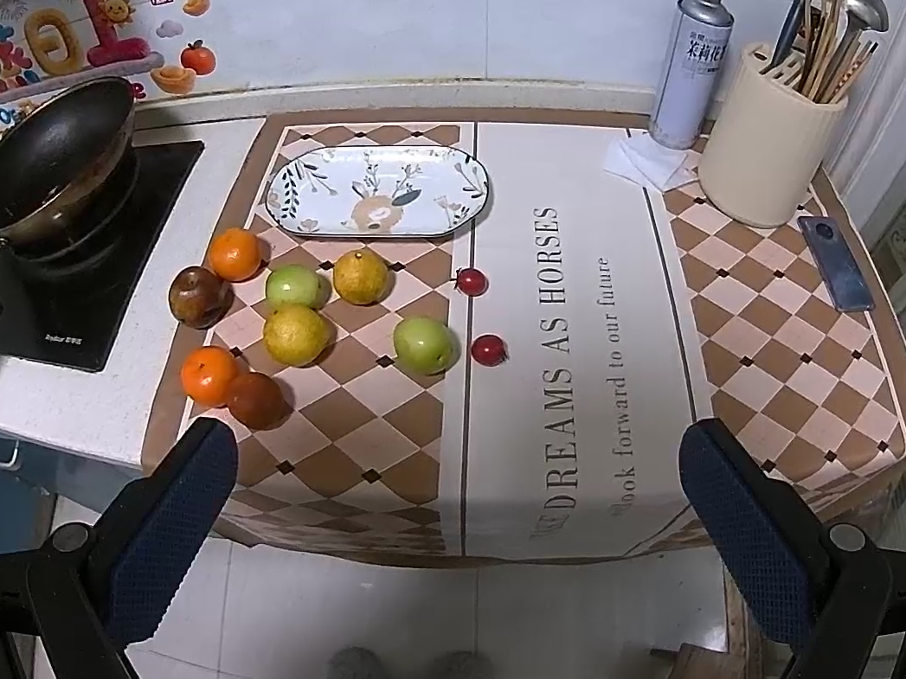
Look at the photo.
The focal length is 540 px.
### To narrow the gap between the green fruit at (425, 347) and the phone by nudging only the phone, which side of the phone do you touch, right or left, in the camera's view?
right

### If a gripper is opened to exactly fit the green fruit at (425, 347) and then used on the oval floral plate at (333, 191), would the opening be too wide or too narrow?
too narrow

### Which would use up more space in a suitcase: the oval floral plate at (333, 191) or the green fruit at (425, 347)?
the oval floral plate

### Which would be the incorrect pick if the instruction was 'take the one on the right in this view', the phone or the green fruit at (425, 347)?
the green fruit

